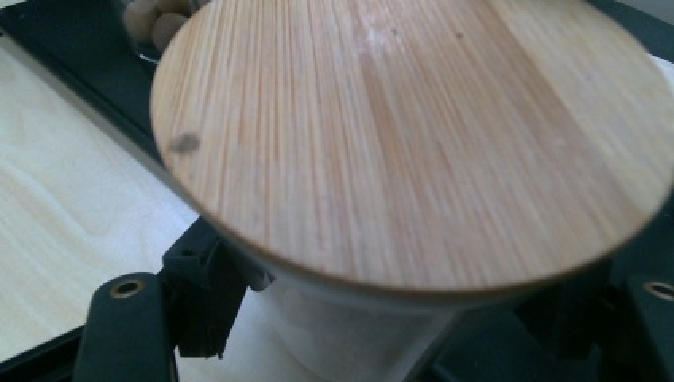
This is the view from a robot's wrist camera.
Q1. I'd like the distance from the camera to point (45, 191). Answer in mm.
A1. About 156 mm from the camera.

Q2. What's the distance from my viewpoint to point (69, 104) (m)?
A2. It's 0.189 m away.

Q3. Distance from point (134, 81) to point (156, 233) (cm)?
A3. About 9.6 cm.

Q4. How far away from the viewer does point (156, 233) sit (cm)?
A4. It's about 15.0 cm away.

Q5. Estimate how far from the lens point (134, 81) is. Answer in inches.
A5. Estimated at 7.5 in.

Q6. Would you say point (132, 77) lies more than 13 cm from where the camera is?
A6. yes

